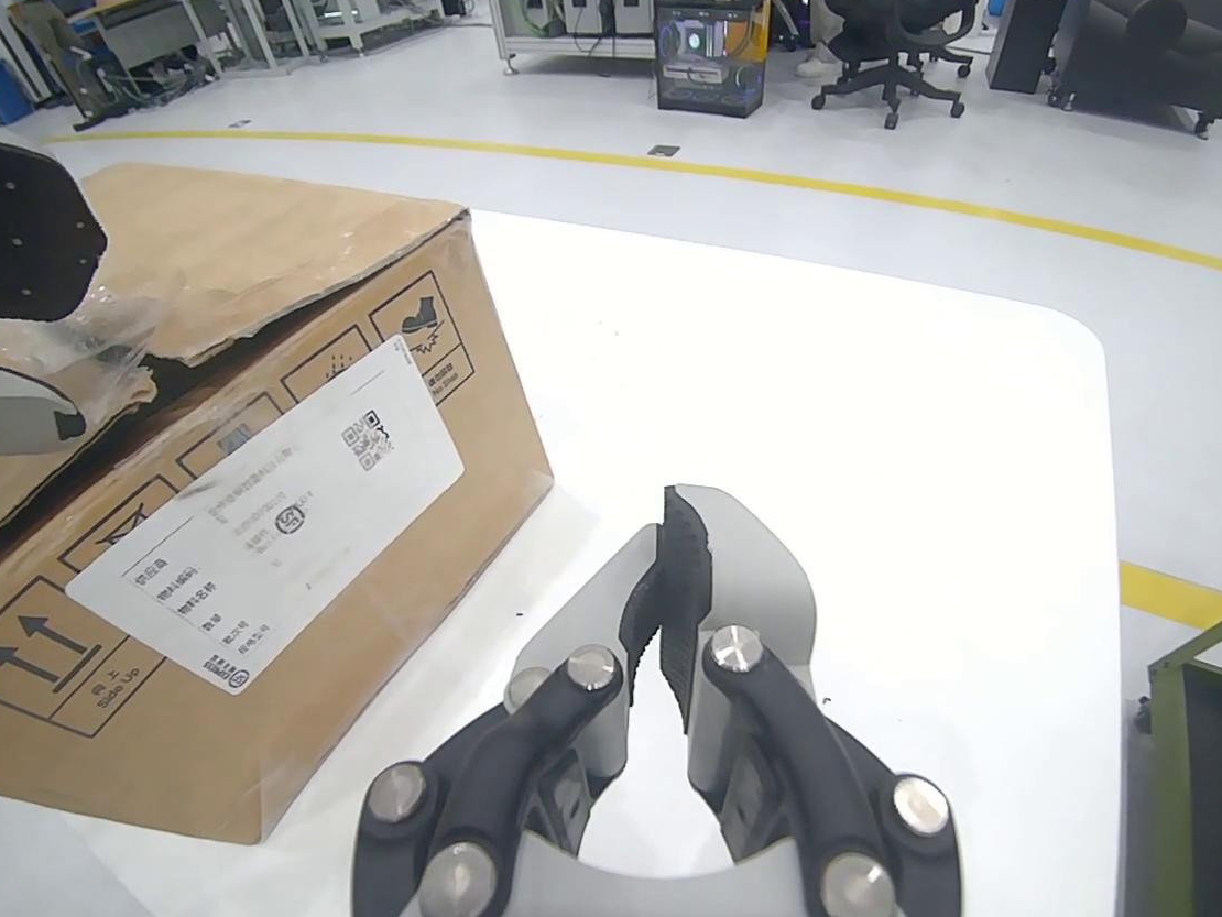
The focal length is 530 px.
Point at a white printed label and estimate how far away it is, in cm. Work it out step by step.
Location: (273, 497)
Endpoints: (145, 644), (433, 401)
Apparent size = √((433 - 145)² + (644 - 401)²) = 377 px
Real size ≈ 12.8 cm
Distance = focal length · real size / apparent size = 530 · 12.8 / 377 = 18.0 cm
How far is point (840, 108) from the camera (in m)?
2.469
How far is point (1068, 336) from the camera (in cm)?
39.9
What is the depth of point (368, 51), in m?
3.671
